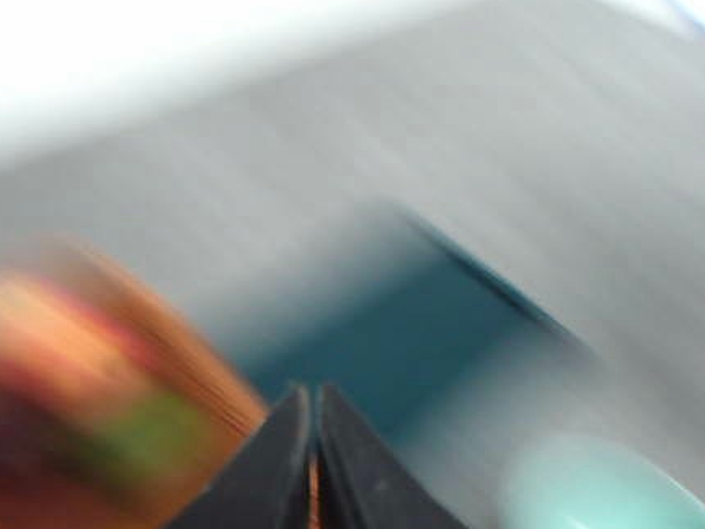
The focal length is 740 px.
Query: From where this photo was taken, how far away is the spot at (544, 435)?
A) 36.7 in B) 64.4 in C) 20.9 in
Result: C
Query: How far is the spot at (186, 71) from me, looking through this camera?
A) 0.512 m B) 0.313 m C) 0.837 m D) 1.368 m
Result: C
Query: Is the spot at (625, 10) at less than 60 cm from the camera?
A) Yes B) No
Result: B
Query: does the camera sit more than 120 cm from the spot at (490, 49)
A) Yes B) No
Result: B
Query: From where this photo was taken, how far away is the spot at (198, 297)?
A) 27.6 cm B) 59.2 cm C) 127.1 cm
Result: B
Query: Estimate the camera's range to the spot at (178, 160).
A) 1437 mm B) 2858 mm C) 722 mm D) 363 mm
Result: C
